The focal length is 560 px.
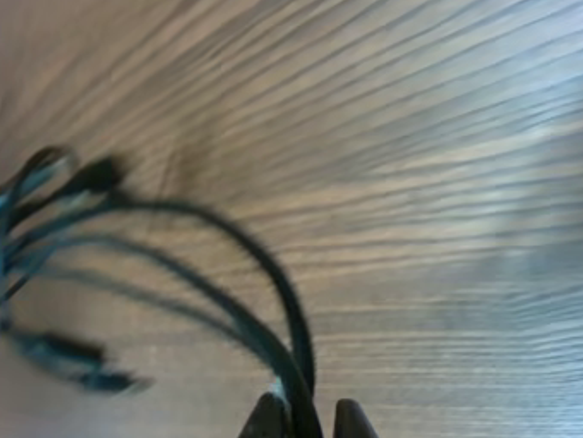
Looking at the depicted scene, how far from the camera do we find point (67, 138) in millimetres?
388

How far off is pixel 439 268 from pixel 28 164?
30.8 centimetres

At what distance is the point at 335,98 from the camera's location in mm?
279

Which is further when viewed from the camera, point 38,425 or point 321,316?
point 38,425

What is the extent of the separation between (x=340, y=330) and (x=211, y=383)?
11.6cm

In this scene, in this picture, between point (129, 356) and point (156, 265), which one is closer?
point (156, 265)

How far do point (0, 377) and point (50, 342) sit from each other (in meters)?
0.10

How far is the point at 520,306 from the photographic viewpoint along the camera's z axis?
0.846 ft

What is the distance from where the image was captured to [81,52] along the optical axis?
1.183ft

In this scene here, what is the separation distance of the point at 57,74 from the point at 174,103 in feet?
0.33

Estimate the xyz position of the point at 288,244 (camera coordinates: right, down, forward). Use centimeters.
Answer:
(-0.1, 1.5, 31.7)

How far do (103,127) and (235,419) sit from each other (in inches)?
8.34

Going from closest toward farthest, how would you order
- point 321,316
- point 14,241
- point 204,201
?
point 321,316, point 204,201, point 14,241

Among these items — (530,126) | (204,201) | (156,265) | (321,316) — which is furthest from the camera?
(156,265)

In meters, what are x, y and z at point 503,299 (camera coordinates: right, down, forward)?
(0.102, 0.039, 0.261)

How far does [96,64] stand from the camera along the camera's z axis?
35.6cm

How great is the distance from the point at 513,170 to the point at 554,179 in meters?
0.02

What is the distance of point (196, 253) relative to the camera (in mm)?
356

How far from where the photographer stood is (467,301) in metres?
0.27

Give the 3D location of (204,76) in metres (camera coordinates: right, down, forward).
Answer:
(-0.048, -0.080, 0.316)

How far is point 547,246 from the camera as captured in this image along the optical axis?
244 millimetres

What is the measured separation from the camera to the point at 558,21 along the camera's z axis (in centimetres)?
21.9

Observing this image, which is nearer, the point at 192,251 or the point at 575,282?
the point at 575,282
